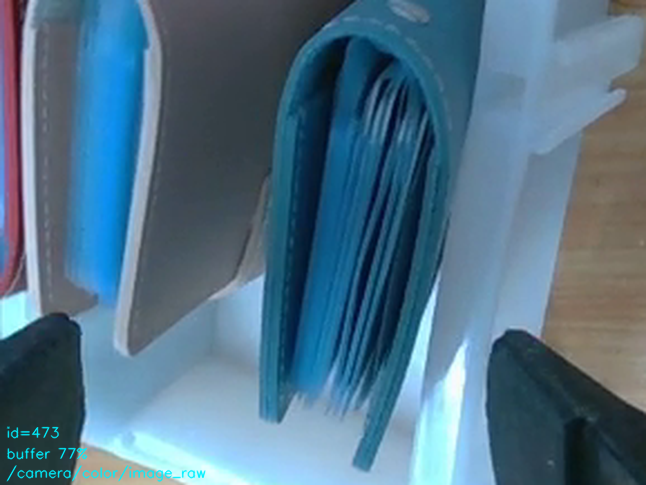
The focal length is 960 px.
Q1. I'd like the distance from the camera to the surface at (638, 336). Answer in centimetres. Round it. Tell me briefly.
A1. About 23 centimeters from the camera.

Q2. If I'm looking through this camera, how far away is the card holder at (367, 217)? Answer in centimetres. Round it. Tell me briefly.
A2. Maybe 15 centimeters.

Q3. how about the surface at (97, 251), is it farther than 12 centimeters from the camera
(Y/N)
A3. Y

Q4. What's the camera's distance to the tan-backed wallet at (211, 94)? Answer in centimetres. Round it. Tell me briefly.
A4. About 16 centimeters from the camera.

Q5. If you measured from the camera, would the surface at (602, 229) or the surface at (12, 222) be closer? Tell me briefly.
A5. The closer one is the surface at (12, 222).

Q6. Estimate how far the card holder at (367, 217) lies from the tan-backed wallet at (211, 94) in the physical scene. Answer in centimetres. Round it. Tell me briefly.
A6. About 4 centimeters.

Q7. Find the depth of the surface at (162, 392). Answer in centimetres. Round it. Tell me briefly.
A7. About 28 centimeters from the camera.

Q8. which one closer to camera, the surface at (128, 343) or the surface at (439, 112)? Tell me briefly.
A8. The surface at (439, 112) is closer to the camera.

